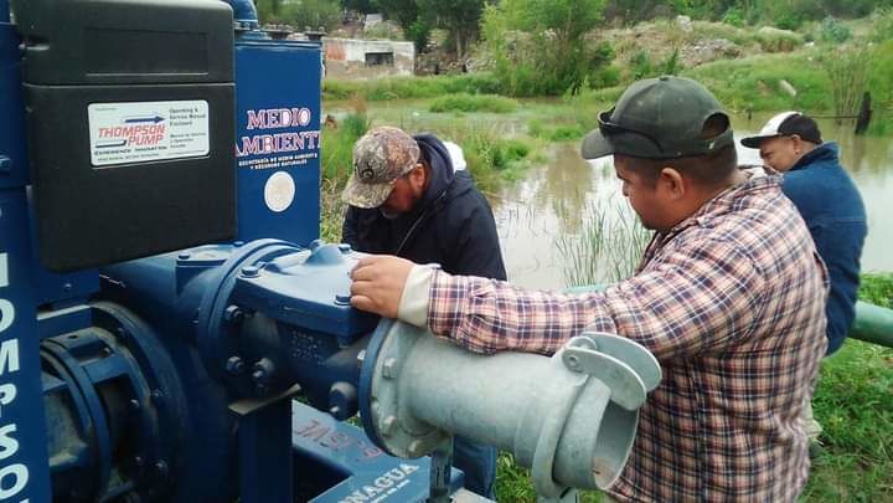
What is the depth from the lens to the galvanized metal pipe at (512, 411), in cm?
108.7
